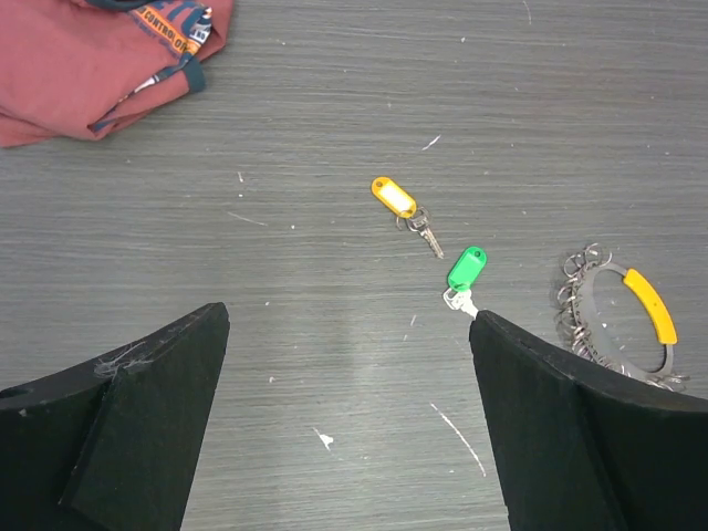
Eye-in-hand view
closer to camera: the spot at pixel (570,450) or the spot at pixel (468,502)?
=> The spot at pixel (570,450)
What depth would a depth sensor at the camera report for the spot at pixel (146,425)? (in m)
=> 0.093 m
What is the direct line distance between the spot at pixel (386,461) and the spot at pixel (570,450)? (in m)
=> 0.316 m
